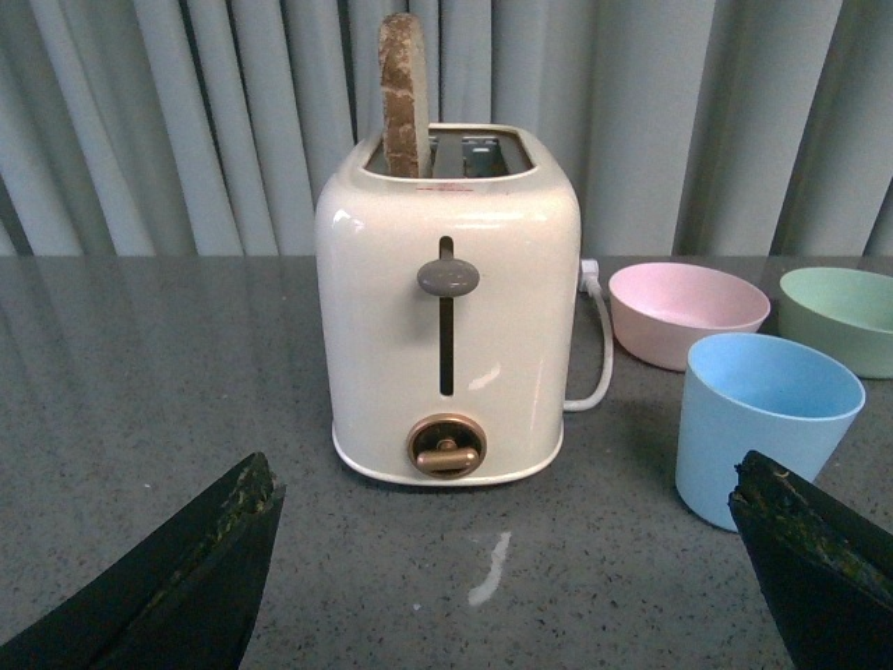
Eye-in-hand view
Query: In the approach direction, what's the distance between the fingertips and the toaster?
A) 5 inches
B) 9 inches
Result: A)
